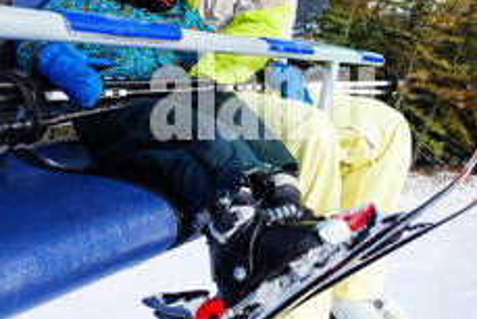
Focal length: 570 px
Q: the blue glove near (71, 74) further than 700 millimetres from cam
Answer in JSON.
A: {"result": true}
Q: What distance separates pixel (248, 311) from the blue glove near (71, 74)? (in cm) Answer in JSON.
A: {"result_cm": 51.2}
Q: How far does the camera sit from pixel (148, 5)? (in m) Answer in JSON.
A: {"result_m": 1.249}
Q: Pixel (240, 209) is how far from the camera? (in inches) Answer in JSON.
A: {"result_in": 36.7}
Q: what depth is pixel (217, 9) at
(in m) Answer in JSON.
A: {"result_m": 1.464}
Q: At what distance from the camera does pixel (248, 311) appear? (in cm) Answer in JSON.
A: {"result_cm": 93.5}
